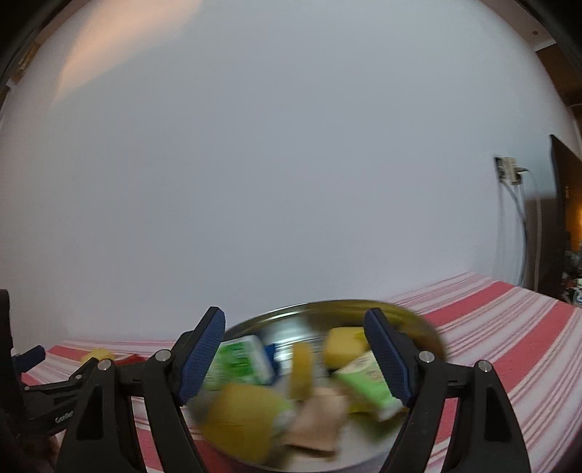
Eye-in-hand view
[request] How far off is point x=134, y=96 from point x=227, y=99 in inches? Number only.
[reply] 8.0
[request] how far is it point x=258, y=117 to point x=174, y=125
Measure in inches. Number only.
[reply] 5.8
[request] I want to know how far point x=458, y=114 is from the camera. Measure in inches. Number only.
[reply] 13.1
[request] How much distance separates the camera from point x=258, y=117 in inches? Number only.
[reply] 12.5
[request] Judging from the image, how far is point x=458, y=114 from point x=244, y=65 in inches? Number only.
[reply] 17.8
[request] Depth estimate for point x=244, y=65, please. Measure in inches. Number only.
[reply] 11.5
